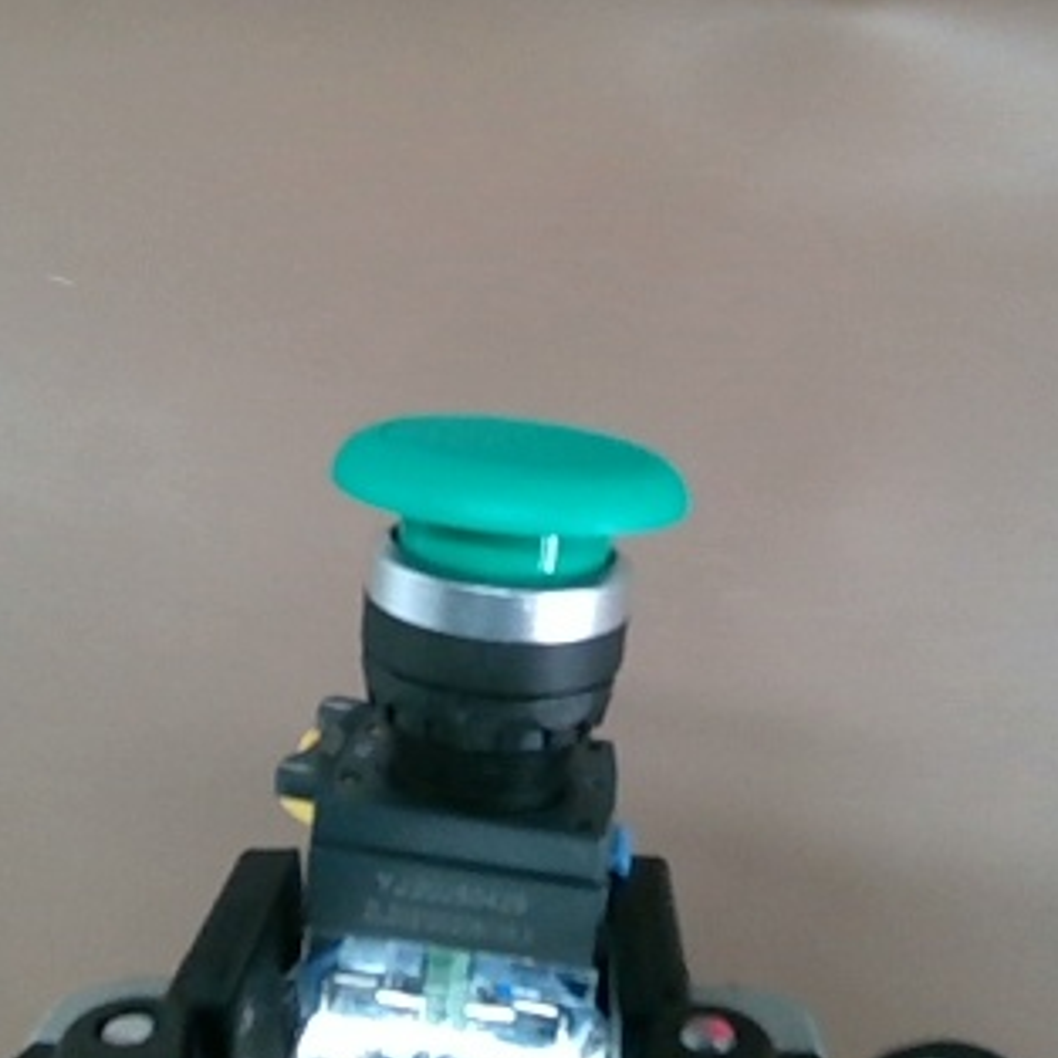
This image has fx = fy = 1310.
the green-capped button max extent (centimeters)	3.8
